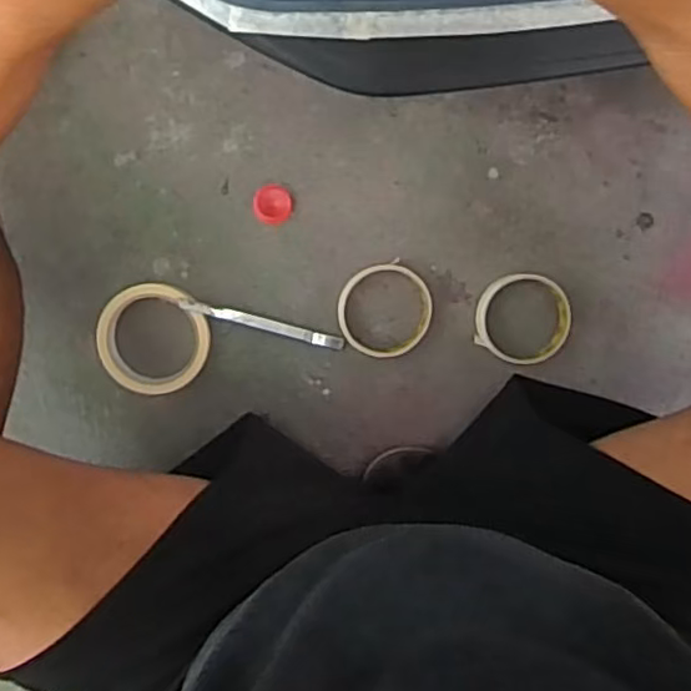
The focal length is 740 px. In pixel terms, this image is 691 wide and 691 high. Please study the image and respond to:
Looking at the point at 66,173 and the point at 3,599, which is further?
the point at 66,173

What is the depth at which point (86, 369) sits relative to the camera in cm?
69.0

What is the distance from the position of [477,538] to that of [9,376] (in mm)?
355

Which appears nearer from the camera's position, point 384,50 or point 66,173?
point 384,50

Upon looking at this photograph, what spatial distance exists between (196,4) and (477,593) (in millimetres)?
391

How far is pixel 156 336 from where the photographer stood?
0.672 meters

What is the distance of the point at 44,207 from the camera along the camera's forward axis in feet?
2.186

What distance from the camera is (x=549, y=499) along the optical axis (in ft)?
2.002

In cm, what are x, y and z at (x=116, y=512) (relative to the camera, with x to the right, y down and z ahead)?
(-15.9, 11.5, 51.3)

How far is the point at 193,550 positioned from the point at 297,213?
1.024 ft

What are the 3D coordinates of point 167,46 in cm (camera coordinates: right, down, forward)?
(-15.7, -26.3, 65.3)

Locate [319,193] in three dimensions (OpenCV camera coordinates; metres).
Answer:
(-0.024, -0.140, 0.684)

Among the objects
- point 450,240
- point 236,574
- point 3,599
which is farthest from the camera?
point 450,240

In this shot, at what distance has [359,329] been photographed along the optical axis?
70.4cm

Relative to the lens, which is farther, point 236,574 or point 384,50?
point 236,574

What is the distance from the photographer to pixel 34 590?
1.548 ft

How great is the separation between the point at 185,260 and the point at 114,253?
64 mm

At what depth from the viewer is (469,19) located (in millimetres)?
474

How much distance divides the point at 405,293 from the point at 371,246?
0.184 ft

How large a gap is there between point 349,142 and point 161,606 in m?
0.433

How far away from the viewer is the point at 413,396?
0.712 m

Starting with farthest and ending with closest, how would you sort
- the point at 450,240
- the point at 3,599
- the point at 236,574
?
the point at 450,240 > the point at 236,574 > the point at 3,599

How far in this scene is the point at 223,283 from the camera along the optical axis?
68.8 centimetres
